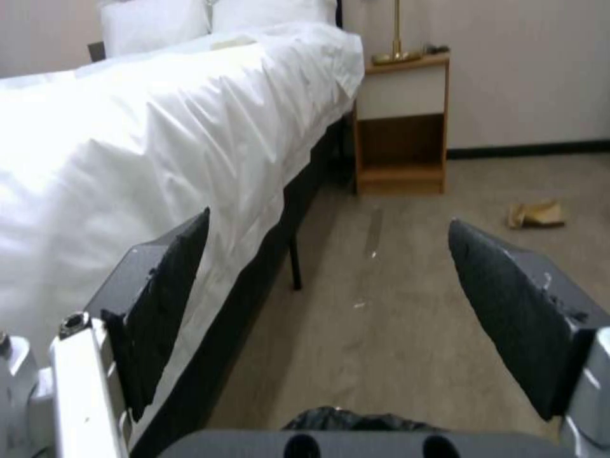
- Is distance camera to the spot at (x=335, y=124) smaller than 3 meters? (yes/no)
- yes
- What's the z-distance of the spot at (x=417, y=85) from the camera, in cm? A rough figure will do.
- ~129 centimeters
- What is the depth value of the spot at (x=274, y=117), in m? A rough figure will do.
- ~0.58 meters
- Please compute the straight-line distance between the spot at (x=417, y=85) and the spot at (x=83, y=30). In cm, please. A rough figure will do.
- ~198 centimeters
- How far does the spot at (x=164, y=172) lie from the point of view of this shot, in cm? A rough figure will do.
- ~33 centimeters
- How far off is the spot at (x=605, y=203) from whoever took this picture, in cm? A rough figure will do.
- ~115 centimeters
